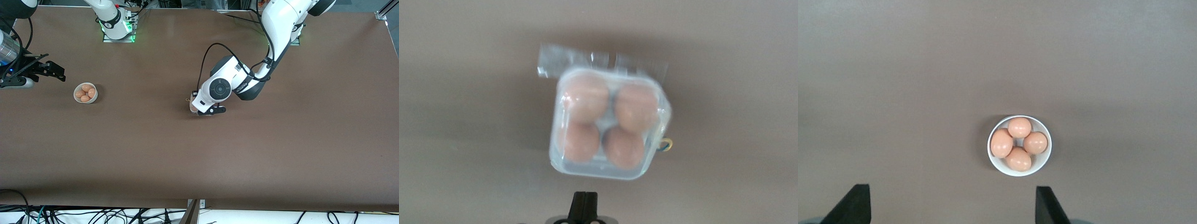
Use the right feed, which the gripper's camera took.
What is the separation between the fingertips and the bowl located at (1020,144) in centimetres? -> roughly 39.2cm
